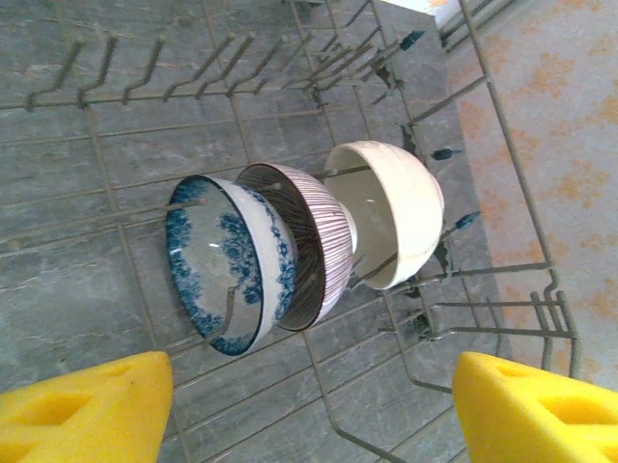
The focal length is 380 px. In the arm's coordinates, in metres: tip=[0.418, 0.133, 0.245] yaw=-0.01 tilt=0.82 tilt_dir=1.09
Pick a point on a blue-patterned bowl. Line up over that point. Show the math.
Blue-patterned bowl: at (227, 265)
Where the gripper would land: (185, 339)
Error right in the image ≈ 0.022 m
Error up in the image ≈ 0.056 m
Image right, in the arm's axes = (cos(yaw), sin(yaw)) = (cos(-0.01), sin(-0.01)) = (1.000, -0.010)
Image up, in the arm's axes = (-sin(yaw), cos(yaw)) = (0.010, 1.000)
Move = error right · image right + error up · image up = 0.022 · (1.000, -0.010) + 0.056 · (0.010, 1.000) = (0.023, 0.056) m
Goal = tip + move = (0.418, 0.133) + (0.023, 0.056) = (0.441, 0.189) m
Distance to move = √(0.023² + 0.056²) = 0.061 m
Lined up to begin with (within 0.02 m)? 0.061 ≥ 0.02, so no
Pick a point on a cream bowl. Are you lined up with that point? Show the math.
Cream bowl: at (396, 206)
Where the gripper would land: (185, 339)
Error right in the image ≈ 0.104 m
Error up in the image ≈ 0.084 m
Image right, in the arm's axes = (cos(yaw), sin(yaw)) = (cos(-0.01), sin(-0.01)) = (1.000, -0.010)
Image up, in the arm's axes = (-sin(yaw), cos(yaw)) = (0.010, 1.000)
Move = error right · image right + error up · image up = 0.104 · (1.000, -0.010) + 0.084 · (0.010, 1.000) = (0.105, 0.083) m
Goal = tip + move = (0.418, 0.133) + (0.105, 0.083) = (0.523, 0.216) m
Distance to move = √(0.105² + 0.083²) = 0.134 m
Lined up (within 0.02 m)? 0.134 ≥ 0.02, so no
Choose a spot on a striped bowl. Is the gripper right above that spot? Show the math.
Striped bowl: at (313, 241)
Where the gripper would land: (185, 339)
Error right in the image ≈ 0.050 m
Error up in the image ≈ 0.059 m
Image right, in the arm's axes = (cos(yaw), sin(yaw)) = (cos(-0.01), sin(-0.01)) = (1.000, -0.010)
Image up, in the arm's axes = (-sin(yaw), cos(yaw)) = (0.010, 1.000)
Move = error right · image right + error up · image up = 0.050 · (1.000, -0.010) + 0.059 · (0.010, 1.000) = (0.051, 0.058) m
Goal = tip + move = (0.418, 0.133) + (0.051, 0.058) = (0.469, 0.191) m
Distance to move = √(0.051² + 0.058²) = 0.077 m
Lined up (within 0.02 m)? 0.077 ≥ 0.02, so no
